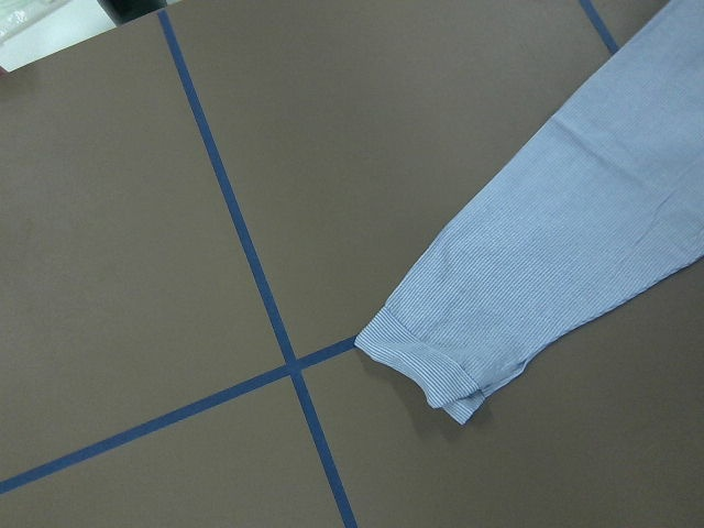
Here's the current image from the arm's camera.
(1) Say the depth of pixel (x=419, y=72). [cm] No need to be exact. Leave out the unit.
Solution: 50
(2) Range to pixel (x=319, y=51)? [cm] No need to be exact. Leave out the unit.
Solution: 52
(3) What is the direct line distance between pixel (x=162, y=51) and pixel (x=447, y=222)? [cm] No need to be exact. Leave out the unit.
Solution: 34
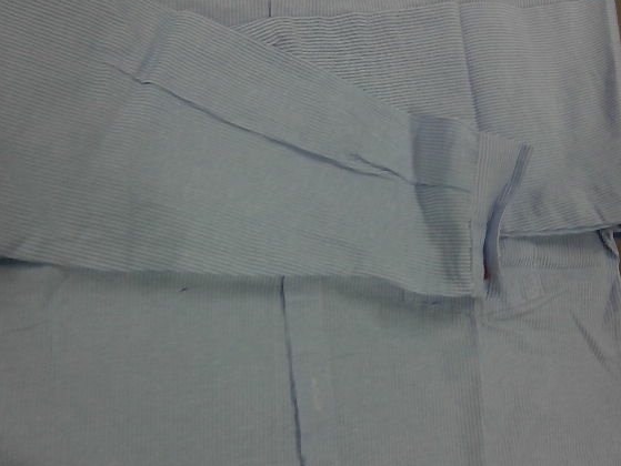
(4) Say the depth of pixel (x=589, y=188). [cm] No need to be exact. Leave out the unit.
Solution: 41
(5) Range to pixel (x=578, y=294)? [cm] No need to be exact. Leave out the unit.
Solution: 41
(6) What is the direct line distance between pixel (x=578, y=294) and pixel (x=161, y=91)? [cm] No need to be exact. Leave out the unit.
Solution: 34
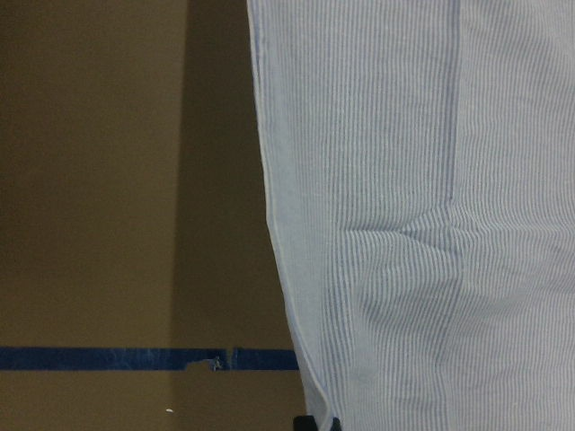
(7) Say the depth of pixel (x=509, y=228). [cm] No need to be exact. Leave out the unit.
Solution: 24
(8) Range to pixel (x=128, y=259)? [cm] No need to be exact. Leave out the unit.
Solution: 19
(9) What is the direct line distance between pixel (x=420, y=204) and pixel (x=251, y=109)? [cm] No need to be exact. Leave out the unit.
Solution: 10
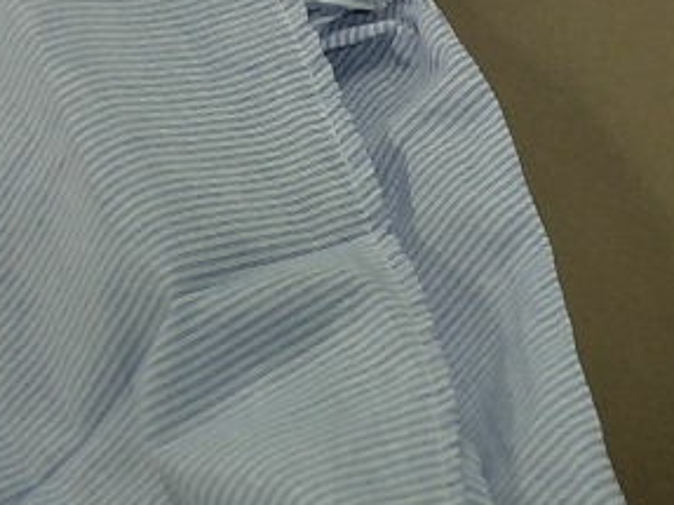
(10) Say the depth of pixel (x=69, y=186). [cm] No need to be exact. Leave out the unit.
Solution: 26
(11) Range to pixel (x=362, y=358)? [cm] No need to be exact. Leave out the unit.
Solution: 23
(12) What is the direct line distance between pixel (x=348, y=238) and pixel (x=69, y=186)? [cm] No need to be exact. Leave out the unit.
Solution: 7
